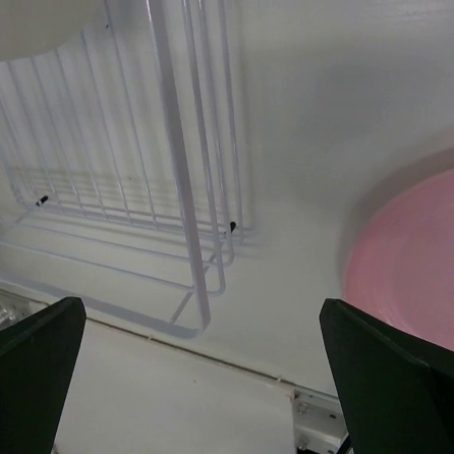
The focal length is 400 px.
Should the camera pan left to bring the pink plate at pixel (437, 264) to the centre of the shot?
No
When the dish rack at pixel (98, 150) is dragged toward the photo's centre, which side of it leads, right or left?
Right
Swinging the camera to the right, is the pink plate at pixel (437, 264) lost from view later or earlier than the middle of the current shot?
Later
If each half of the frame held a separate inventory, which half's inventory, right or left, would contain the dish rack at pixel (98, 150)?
Left
